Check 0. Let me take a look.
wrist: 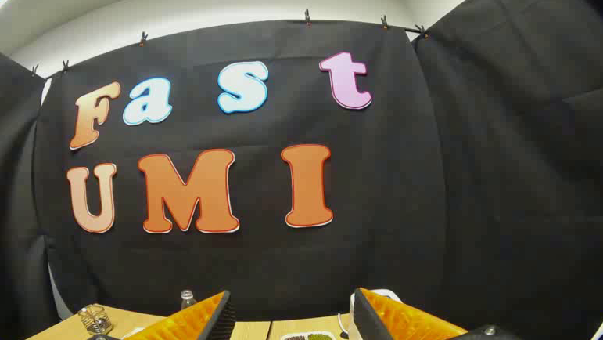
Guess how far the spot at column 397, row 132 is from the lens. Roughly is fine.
91 centimeters
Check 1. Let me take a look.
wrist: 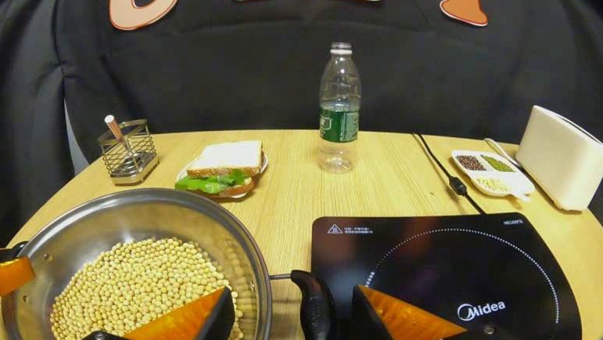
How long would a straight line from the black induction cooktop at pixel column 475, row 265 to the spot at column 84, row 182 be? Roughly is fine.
72 centimeters
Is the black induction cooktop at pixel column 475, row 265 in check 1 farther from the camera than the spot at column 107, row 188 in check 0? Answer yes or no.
No
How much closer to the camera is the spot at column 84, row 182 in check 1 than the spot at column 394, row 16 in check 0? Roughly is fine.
65 centimeters
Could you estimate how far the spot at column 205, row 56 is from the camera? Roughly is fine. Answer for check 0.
89 centimeters
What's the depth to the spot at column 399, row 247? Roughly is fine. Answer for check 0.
84 centimeters
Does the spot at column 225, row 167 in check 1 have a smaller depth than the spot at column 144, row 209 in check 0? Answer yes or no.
Yes
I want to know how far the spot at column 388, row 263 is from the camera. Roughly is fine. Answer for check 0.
83 centimeters
